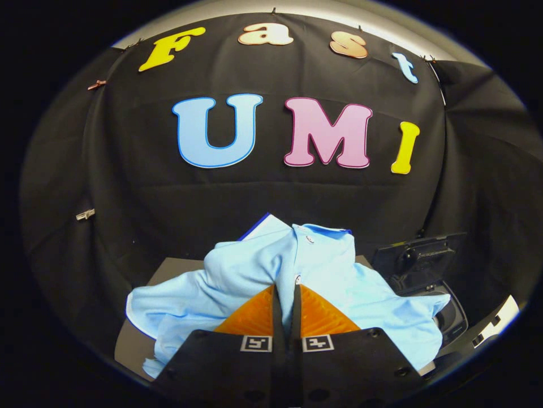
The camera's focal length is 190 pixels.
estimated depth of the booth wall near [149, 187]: 0.612 meters
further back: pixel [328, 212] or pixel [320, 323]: Pixel [328, 212]
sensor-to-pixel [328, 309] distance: 0.092 meters
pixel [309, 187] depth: 0.700 meters
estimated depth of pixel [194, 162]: 0.606 meters
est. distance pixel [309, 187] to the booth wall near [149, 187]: 0.630 meters
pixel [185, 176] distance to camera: 0.623 meters
